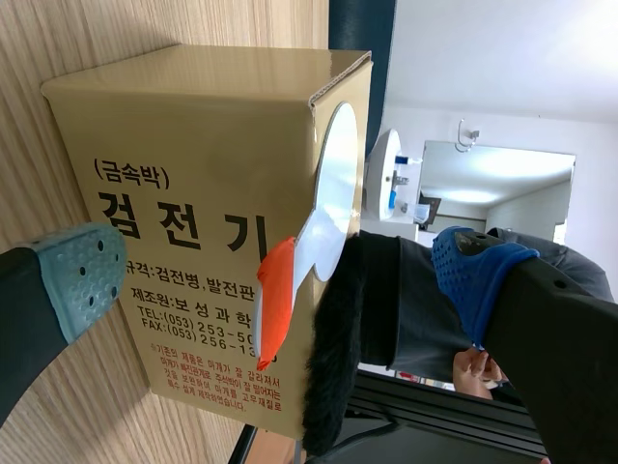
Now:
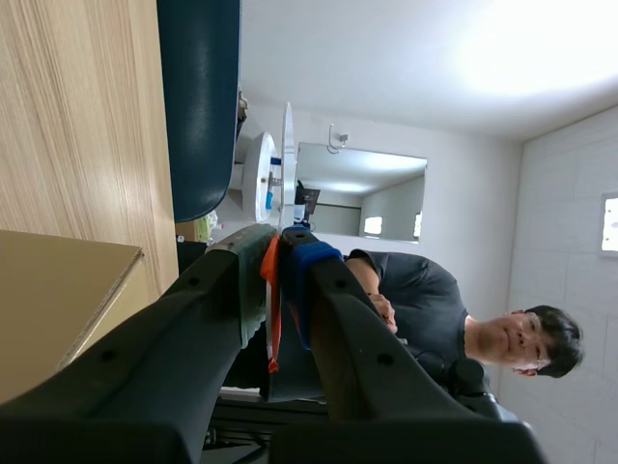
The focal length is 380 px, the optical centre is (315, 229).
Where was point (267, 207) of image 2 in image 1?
[390, 206]
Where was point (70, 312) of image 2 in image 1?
[325, 63]
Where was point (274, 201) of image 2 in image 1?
[398, 200]
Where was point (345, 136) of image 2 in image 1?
[476, 133]
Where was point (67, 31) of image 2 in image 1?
out of view
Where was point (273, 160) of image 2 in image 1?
[398, 159]
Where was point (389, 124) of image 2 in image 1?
[528, 117]
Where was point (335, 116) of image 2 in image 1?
[465, 112]
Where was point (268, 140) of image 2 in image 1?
[394, 138]
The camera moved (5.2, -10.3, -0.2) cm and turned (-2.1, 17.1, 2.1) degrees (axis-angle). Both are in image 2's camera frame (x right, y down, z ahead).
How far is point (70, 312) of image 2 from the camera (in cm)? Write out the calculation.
In image 1: (325, 63)
Lens distortion: small
Corrected for the turn = (325, 63) rotated by (2.1, -17.1, -2.1) degrees = (201, 41)
Parallax in y = 41 - 312 = -271 px
Pixels from centre = 41 - 229 = -188 px
Depth = (focal length · move down - pixels from centre · move ahead) / parallax = (380 · (-10.3) - (-188) · (-0.2)) / (-271) = (-3914 - 37.6) / (-271) = -3951.6 / (-271) = 14.6 cm
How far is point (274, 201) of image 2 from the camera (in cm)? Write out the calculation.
In image 1: (398, 200)
Lens distortion: small
Corrected for the turn = (398, 200) rotated by (2.1, -17.1, -2.1) degrees = (282, 186)
Parallax in y = 186 - 201 = -15 px
Pixels from centre = 186 - 229 = -43 px
Depth = (focal length · move down - pixels from centre · move ahead) / parallax = (380 · (-10.3) - (-43) · (-0.2)) / (-15) = (-3914 - 8.6) / (-15) = -3922.6 / (-15) = 261.5 cm
